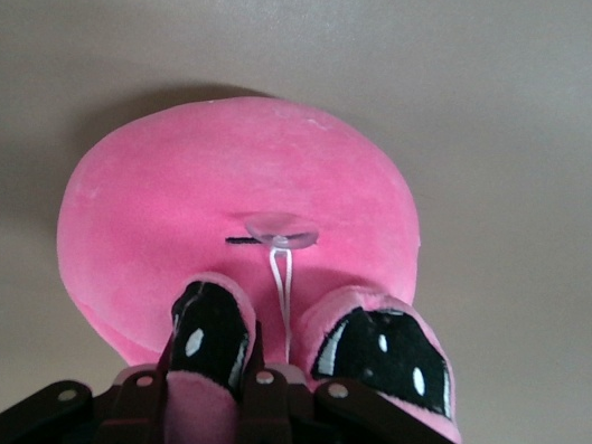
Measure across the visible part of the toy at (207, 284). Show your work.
True size ≈ 18.1 cm
Opposite edges: (73, 299), (415, 262)
Size in pixels = √((415 - 73)² + (299 - 262)²) = 344 px
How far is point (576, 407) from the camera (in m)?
0.473
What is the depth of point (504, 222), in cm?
34.3
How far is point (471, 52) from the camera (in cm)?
27.8
